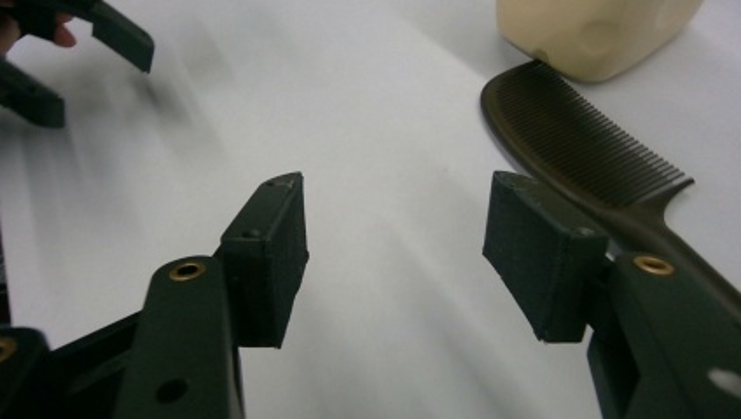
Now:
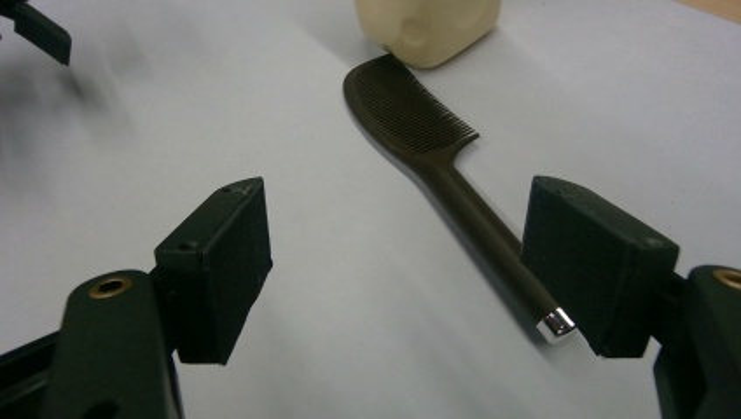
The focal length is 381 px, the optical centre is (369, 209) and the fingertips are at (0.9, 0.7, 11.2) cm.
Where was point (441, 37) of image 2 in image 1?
[630, 43]
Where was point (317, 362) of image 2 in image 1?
out of view
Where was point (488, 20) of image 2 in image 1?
[683, 18]
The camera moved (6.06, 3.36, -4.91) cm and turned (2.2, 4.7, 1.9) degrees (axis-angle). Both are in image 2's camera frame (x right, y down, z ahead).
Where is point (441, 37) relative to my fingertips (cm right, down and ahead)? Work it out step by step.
In image 1: (630, 43)
Lens distortion: small
Without the rotation = (630, 43) rotated by (-2.2, -4.7, -1.9) degrees = (578, 60)
Parallax in x = 578 - 441 = 137 px
Pixels from centre = 578 - 369 = 209 px
Depth = (focal length * move right - pixels from centre * move ahead) / parallax = (381 * 6.06 - 209 * (-4.91)) / 137 = (2308.86 - (-1026.19)) / 137 = 3335.05 / 137 = 24.3 cm
Right of the camera = (x - centre x) * depth / focal length = (441 - 369) * 24.3 / 381 = 4.6 cm
Down from the camera = (y - centre y) * depth / focal length = (37 - 209) * 24.3 / 381 = -11.0 cm
From the fingertips = (right, down, depth) - fingertips = (4.6, -11.0, 24.3) - (0.9, 0.7, 11.2) = (3.7, -11.7, 13.1) cm
Would the fingertips close on that exact spot? no
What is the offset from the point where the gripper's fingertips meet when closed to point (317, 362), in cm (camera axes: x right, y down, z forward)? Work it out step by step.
In image 1: out of view, so can't triangulate
Depth by eye ≈ 17.9 cm
Right of the camera = (x - centre x) * depth / focal length = (317 - 369) * 17.9 / 381 = -2.4 cm
Down from the camera = (y - centre y) * depth / focal length = (362 - 209) * 17.9 / 381 = 7.2 cm
From the fingertips = (right, down, depth) - fingertips = (-2.4, 7.2, 17.9) - (0.9, 0.7, 11.2) = (-3.3, 6.5, 6.7) cm
Would the fingertips close on that exact spot? no
